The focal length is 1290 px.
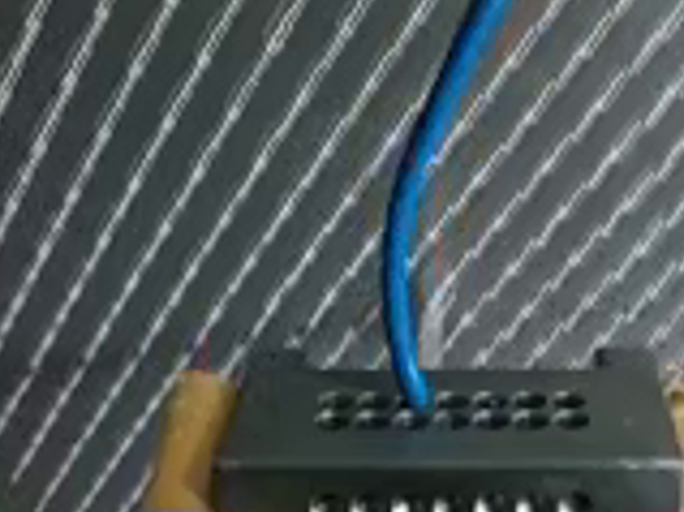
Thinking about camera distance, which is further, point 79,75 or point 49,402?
point 49,402

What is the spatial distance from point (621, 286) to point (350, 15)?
119 millimetres

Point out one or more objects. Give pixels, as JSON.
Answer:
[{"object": "thin blue cable", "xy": [471, 70]}, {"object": "black rectangular connector block", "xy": [449, 471]}]

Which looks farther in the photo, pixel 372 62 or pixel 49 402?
pixel 49 402

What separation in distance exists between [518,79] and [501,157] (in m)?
0.026

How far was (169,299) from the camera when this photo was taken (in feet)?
1.336

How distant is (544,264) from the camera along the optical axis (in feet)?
1.238

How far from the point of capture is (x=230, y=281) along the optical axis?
39.9cm

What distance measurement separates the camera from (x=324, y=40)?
0.333 m

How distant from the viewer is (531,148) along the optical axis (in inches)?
13.70

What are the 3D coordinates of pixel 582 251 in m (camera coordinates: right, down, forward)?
(0.070, -0.001, 0.371)

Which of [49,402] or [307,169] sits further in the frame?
[49,402]

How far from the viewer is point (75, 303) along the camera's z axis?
413mm

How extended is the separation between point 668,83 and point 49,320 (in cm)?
21.0

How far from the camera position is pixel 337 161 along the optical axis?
361mm

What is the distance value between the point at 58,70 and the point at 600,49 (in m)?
0.143

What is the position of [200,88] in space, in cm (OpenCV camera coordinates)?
(-3.8, -4.5, 34.8)

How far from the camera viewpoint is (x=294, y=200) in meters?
0.373
